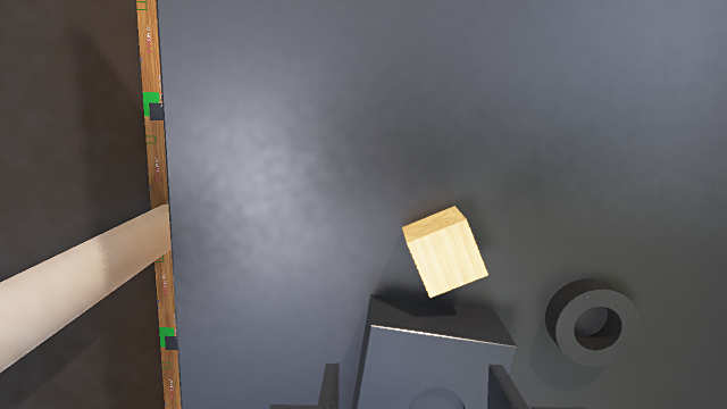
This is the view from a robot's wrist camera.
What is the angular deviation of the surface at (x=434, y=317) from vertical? roughly 0 deg
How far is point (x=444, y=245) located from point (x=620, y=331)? roughly 5.6 inches
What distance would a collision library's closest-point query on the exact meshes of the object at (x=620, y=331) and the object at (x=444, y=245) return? roughly 2.5 inches
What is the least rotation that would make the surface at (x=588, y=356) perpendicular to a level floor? roughly 89 deg
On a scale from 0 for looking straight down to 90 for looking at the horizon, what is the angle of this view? roughly 12 deg
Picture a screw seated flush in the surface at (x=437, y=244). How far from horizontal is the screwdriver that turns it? roughly 90 deg
